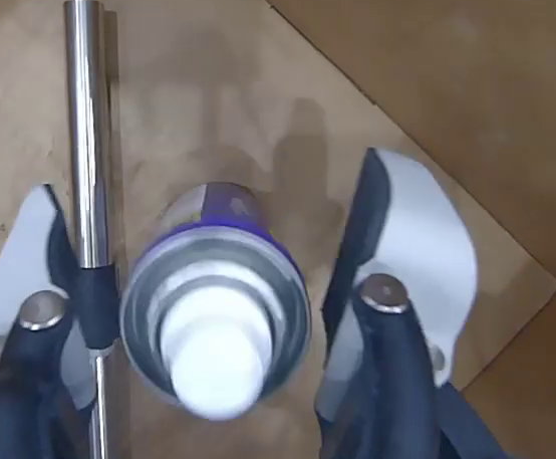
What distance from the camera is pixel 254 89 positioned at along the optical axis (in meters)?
0.198

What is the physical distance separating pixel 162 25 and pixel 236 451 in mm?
185

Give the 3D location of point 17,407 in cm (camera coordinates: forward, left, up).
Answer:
(7.1, 3.9, -2.7)

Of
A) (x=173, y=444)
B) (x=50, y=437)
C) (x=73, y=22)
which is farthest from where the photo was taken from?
(x=173, y=444)

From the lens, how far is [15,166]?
19.4cm

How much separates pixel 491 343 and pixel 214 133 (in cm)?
15.1

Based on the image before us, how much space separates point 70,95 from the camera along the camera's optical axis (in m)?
0.173

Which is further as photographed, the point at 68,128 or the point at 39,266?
the point at 68,128

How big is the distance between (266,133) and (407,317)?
5.12 inches

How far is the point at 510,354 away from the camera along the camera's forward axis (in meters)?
0.226

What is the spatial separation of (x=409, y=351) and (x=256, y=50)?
148mm

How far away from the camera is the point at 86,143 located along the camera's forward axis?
0.579ft

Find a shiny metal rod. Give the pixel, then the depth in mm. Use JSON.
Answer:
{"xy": [89, 105], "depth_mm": 174}

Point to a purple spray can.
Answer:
(217, 301)

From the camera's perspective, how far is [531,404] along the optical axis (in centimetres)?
20.2

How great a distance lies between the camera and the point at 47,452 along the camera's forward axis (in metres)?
0.069

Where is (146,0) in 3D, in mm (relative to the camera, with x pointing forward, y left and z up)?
(188, 56, 92)

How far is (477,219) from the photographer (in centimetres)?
22.1

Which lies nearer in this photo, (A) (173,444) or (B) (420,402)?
(B) (420,402)
